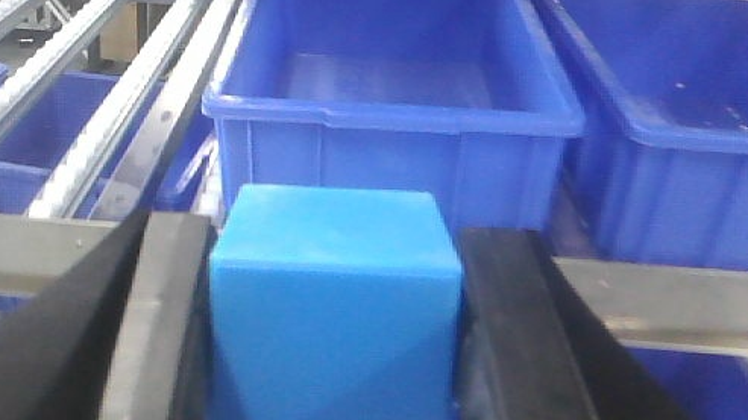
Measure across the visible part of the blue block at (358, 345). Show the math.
Real span ≈ 3.3 cm
Edge pixels: (213, 345), (455, 345)
Span in the image = 455 − 213 = 242 px
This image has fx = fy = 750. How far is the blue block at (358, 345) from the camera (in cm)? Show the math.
Depth = focal length × real span / span in the image = 750 × 3.3 / 242 = 10.2 cm
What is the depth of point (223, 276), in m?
0.100
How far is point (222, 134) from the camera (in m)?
0.641
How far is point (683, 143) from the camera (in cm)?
67.5
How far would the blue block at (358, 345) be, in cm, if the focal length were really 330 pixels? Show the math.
Depth = focal length × real span / span in the image = 330 × 3.3 / 242 = 4.5 cm
